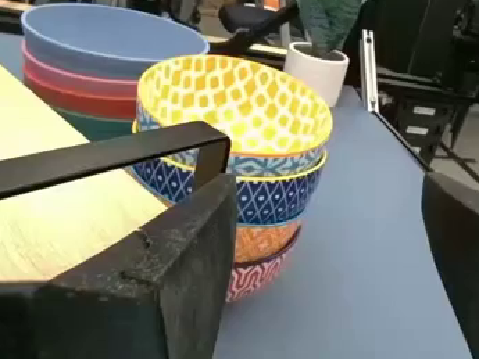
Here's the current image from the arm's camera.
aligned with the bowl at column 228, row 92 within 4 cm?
No.
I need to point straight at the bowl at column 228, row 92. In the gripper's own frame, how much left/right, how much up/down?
5.4 cm left, 3.5 cm down.
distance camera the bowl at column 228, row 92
31.3 cm.
